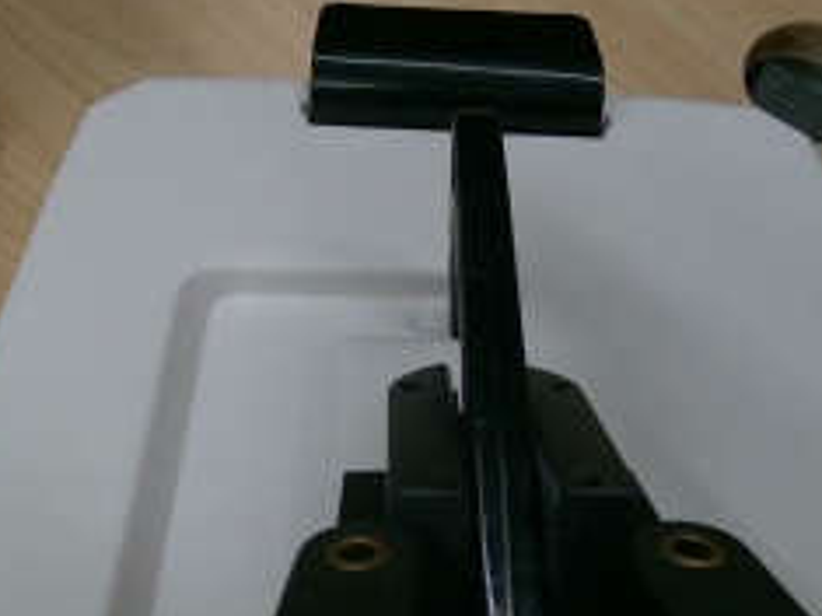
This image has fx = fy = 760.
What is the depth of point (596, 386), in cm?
16.1
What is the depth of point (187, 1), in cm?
26.3
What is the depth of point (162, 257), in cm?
16.8
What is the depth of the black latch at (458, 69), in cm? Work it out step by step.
Physical size ~ 6.7 cm
Edges: (314, 63), (604, 77)
Apparent size = sqrt((604 - 314)**2 + (77 - 63)**2) = 290 px
Depth = focal length * physical size / apparent size = 760 * 6.7 / 290 = 17.6 cm
